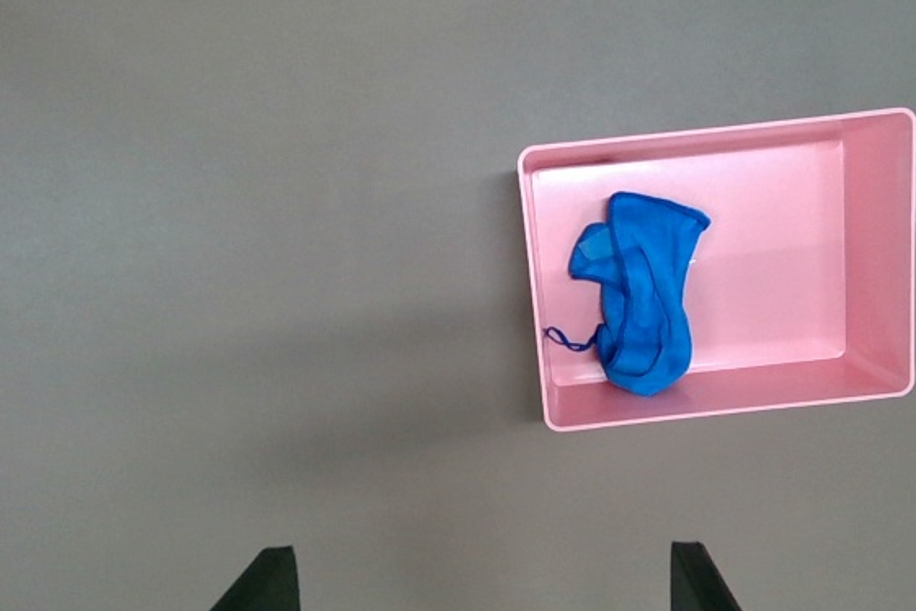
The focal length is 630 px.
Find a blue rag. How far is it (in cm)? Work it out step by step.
Position in the image: (639, 291)
Edge pixels: (609, 379), (665, 200)
Span in pixels = sqrt((665 - 609)^2 + (379 - 200)^2) = 188 px
Physical span: about 17.7 cm
Distance = focal length * physical span / span in pixels = 630 * 17.7 / 188 = 59.3 cm
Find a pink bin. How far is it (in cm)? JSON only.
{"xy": [872, 260], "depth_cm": 57.2}
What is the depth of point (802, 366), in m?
0.623
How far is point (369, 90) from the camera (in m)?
0.587
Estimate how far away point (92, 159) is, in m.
0.600
